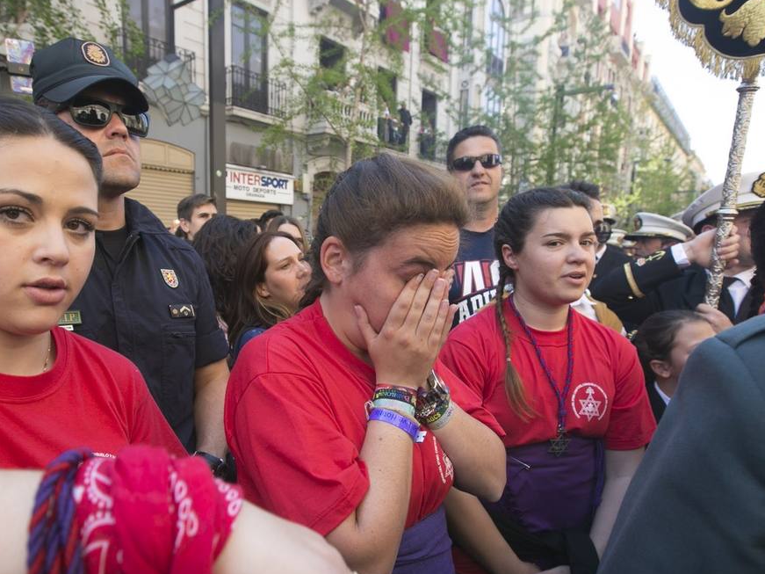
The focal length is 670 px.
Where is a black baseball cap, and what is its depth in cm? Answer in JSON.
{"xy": [82, 72], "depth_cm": 109.6}
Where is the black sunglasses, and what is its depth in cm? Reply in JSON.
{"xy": [104, 114], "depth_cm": 111.8}
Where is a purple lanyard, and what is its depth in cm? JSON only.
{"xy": [546, 372], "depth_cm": 114.0}
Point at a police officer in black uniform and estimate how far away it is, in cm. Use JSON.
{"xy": [139, 251], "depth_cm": 120.9}
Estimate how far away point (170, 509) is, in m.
0.442
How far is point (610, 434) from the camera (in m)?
1.159
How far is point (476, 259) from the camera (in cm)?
166.9
